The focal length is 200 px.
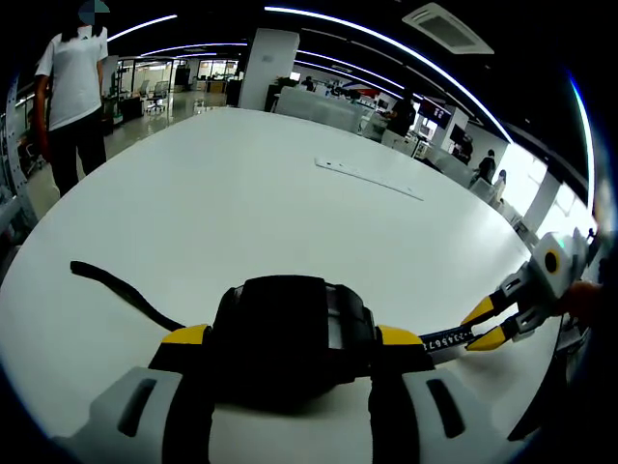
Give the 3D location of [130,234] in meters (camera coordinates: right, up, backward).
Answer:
(-0.190, 0.000, -0.168)

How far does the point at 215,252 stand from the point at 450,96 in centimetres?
679.4

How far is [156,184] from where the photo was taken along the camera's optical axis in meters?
0.243

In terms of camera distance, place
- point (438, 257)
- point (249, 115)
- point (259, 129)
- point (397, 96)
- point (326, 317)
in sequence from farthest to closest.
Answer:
point (397, 96)
point (249, 115)
point (259, 129)
point (438, 257)
point (326, 317)

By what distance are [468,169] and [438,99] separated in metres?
4.758

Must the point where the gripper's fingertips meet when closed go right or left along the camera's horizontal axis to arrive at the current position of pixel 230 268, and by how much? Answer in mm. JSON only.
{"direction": "left", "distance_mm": 69}

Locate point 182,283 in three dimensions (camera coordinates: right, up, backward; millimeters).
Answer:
(-104, -43, -152)

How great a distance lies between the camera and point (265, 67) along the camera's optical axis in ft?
12.454

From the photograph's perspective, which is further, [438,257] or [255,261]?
[438,257]

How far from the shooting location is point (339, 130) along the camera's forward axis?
869mm

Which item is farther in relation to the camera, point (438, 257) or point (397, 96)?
point (397, 96)

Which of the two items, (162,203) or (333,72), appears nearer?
(162,203)

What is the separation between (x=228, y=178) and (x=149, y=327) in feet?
0.799

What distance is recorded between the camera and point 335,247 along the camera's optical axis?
0.237 metres

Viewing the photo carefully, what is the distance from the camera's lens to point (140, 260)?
0.498 feet

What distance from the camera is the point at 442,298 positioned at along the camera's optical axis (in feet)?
0.703

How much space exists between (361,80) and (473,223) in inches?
236.68

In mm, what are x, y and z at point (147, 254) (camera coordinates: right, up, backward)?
(-153, -20, -159)

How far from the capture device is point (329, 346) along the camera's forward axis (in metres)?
0.072

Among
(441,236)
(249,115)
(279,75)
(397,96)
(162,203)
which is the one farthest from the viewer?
(397,96)

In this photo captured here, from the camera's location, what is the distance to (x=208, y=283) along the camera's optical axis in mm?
161

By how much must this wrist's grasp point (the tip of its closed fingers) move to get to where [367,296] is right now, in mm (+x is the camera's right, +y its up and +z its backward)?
(64, -5, -78)

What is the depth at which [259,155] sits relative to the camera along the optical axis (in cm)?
39.4

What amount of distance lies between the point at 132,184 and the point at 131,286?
195 millimetres

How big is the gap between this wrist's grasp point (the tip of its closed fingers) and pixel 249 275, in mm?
85

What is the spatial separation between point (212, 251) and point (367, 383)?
0.604 feet

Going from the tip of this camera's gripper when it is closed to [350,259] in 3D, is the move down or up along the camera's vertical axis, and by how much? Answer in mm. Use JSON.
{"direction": "up", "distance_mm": 30}
